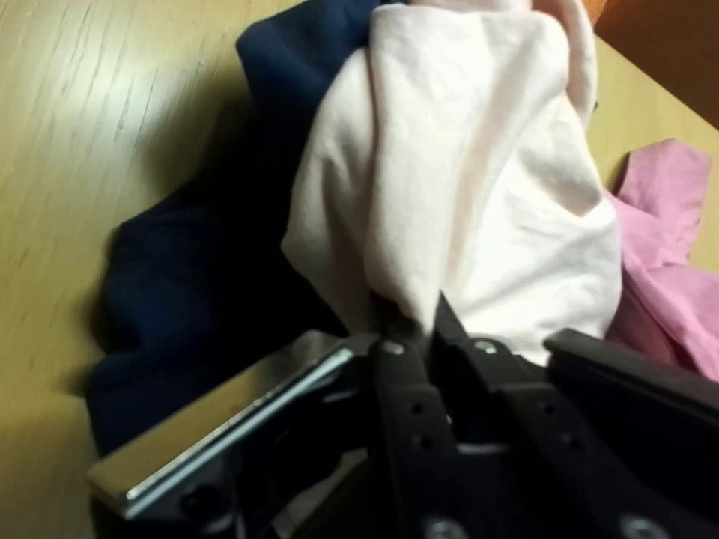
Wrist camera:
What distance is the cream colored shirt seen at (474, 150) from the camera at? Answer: Somewhere near 17.2 cm.
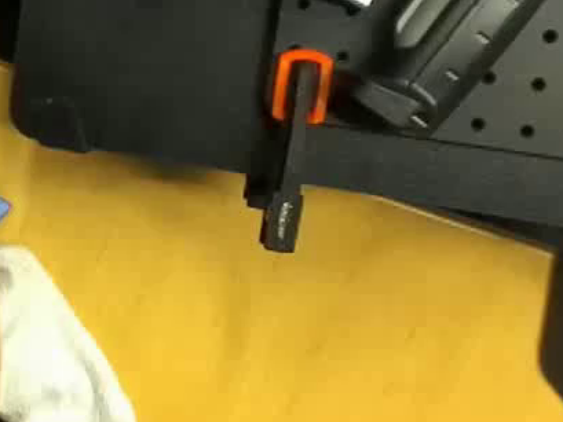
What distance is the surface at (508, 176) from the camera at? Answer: Somewhere near 69.9 cm.
